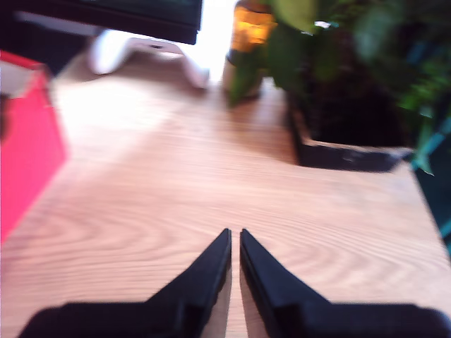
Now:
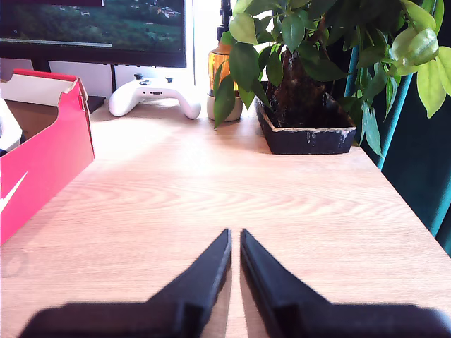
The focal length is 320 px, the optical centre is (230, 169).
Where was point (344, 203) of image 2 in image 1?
[380, 266]
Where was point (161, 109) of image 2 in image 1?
[161, 64]
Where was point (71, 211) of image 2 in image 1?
[36, 258]
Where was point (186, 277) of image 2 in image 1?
on the gripper
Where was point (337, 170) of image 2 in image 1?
[375, 203]
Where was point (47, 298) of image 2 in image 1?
out of view
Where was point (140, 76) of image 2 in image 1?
hidden
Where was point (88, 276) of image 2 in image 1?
out of view
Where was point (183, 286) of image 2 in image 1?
on the gripper
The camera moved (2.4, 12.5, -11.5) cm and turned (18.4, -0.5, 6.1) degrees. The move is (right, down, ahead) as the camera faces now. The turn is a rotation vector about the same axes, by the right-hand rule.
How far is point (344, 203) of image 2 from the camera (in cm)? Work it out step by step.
In image 1: (380, 266)
Lens distortion: small
Corrected for the turn = (380, 266) rotated by (-18.4, 0.5, -6.1) degrees = (425, 375)
Disparity in y = 375 - 203 = 172 px
Pixels from centre = 375 - 169 = 206 px
Depth = (focal length · move down - pixels from centre · move ahead) / disparity = (320 · 12.5 - 206 · (-11.5)) / 172 = (4000 - (-2369)) / 172 = 6369 / 172 = 37.0 cm
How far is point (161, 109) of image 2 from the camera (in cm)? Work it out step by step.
In image 1: (161, 64)
Lens distortion: small
Corrected for the turn = (161, 64) rotated by (-18.4, 0.5, -6.1) degrees = (162, 177)
Disparity in y = 177 - 109 = 68 px
Pixels from centre = 177 - 169 = 8 px
Depth = (focal length · move down - pixels from centre · move ahead) / disparity = (320 · 12.5 - 8 · (-11.5)) / 68 = (4000 - (-92)) / 68 = 4092 / 68 = 60.2 cm
